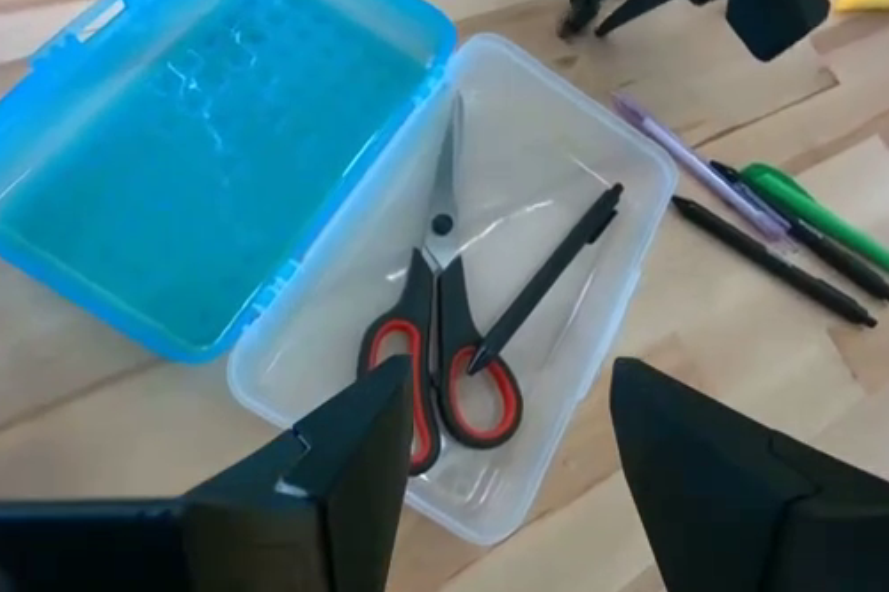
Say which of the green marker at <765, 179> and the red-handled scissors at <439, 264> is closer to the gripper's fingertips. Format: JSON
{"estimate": "red-handled scissors"}
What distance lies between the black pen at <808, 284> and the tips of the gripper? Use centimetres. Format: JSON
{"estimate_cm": 30.8}
